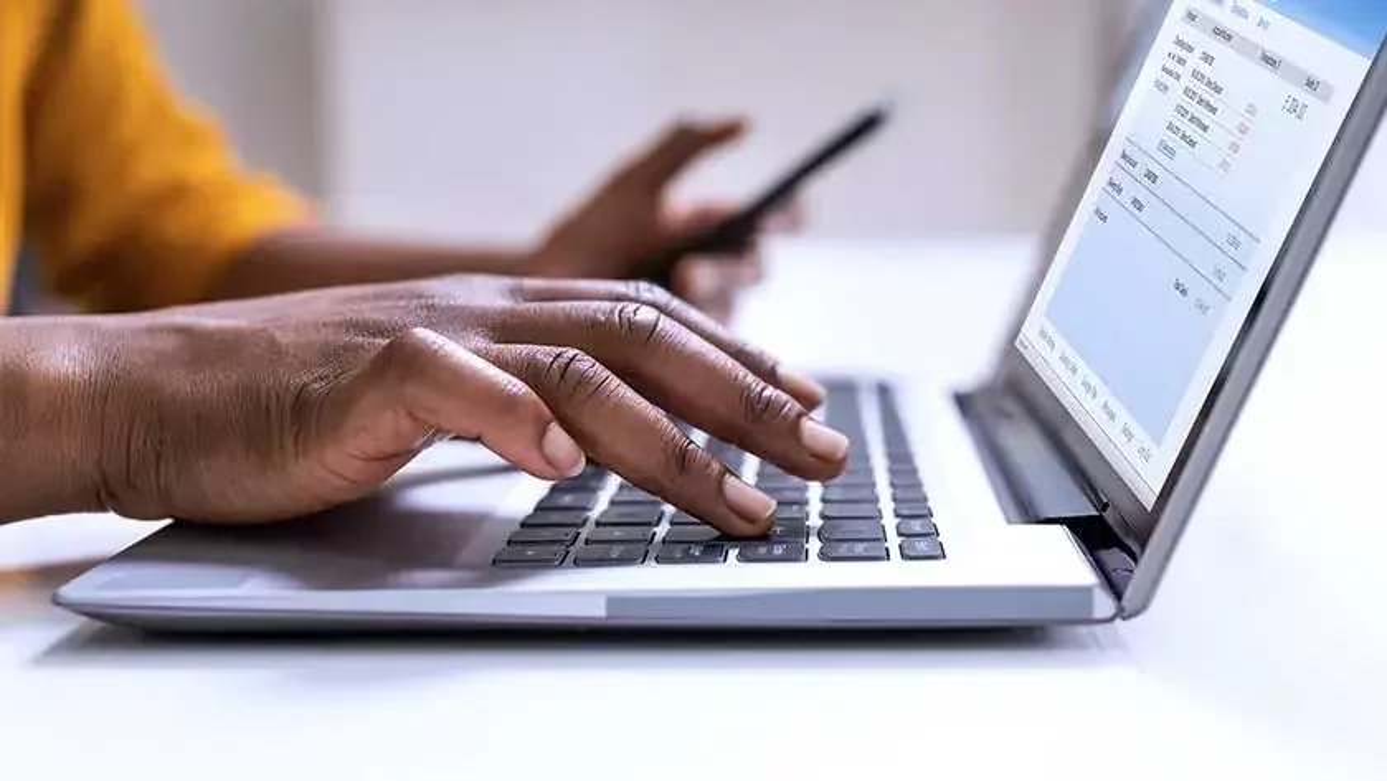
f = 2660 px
From the camera's point of view, is the smartphone or the laptop keyboard farther away?
Answer:
The smartphone.
